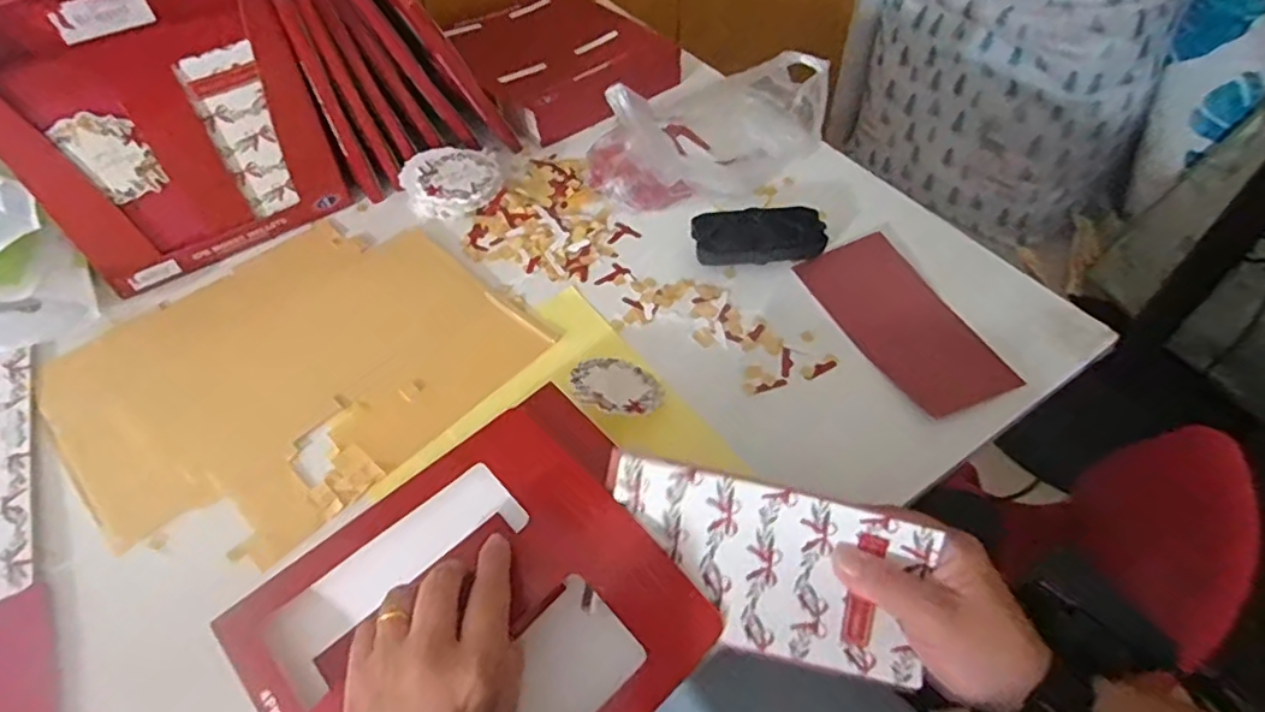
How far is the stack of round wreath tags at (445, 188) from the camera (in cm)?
61.8
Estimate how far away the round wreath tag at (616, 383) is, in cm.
48.7
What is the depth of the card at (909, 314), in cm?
54.6
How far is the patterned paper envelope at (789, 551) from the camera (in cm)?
36.6
